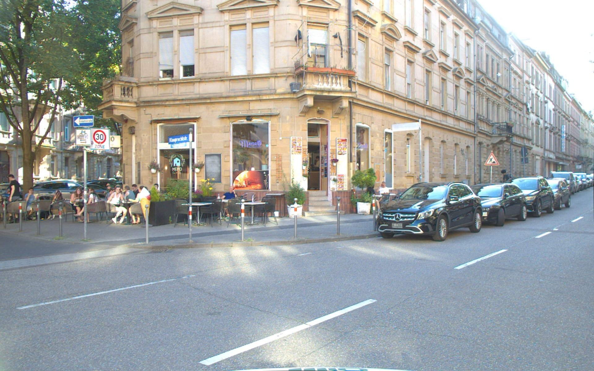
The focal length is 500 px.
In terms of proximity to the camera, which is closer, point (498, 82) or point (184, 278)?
point (184, 278)

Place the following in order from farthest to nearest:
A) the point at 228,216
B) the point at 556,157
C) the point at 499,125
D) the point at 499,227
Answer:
the point at 556,157, the point at 499,125, the point at 228,216, the point at 499,227

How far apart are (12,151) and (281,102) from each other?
31767 mm

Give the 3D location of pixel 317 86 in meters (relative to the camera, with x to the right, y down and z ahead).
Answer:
(0.61, -3.59, 19.57)

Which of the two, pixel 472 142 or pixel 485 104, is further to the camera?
pixel 485 104

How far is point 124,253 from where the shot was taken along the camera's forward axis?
12198 mm

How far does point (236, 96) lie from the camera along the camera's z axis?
813 inches

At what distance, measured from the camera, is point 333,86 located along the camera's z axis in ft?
65.3

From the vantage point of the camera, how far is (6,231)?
16807mm

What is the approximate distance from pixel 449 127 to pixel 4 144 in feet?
113

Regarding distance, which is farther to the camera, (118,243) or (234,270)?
(118,243)

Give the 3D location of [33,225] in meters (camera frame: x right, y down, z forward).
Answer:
(-10.04, 1.52, 18.68)

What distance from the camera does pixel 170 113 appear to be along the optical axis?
2180 cm

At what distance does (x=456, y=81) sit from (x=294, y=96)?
59.9 ft

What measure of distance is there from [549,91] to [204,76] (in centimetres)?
6454

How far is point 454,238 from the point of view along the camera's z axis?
13768 millimetres

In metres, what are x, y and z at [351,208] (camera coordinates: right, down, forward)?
(2.10, 1.03, 21.08)

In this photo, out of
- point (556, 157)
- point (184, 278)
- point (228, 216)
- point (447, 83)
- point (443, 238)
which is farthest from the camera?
point (556, 157)

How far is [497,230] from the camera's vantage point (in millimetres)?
15605

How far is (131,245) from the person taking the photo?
1295cm

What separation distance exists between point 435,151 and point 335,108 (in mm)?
11950

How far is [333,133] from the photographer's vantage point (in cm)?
2094

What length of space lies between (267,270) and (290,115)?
12.1m
